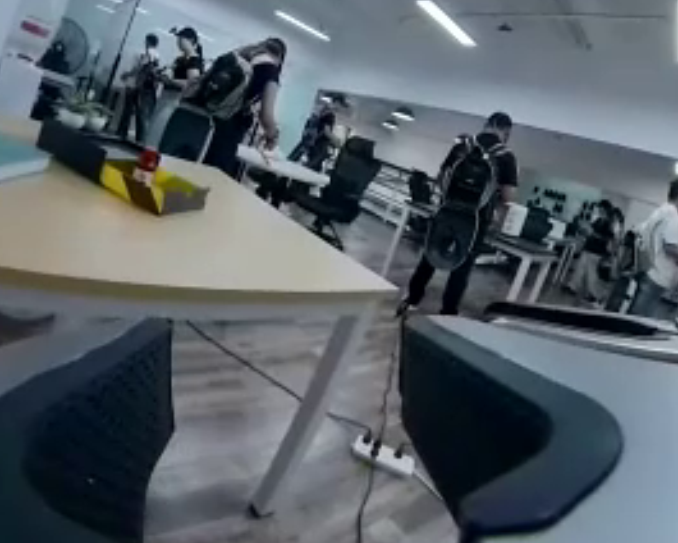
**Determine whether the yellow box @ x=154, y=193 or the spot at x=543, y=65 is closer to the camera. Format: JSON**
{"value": "yellow box @ x=154, y=193"}

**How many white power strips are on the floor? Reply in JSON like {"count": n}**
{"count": 1}

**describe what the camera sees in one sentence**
A tilted view of a bright office or workshop with a light wood table in front, dark gripper jaws at the bottom edge, and several people standing at desks in the background, some wearing backpacks.

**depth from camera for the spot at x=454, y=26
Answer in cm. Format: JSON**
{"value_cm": 389}

